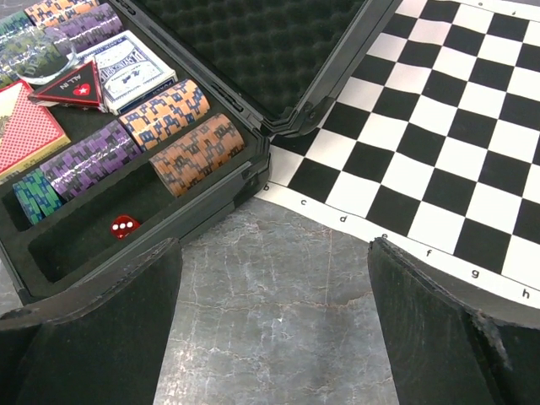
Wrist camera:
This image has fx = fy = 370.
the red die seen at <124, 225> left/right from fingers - left by 0.112 meters
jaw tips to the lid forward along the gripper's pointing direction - 0.227 meters
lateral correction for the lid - left by 0.009 meters
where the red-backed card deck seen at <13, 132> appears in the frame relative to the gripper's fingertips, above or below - above
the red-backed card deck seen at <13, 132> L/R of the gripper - left
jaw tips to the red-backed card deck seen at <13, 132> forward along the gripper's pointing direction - 0.153 meters
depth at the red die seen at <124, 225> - 0.268 meters
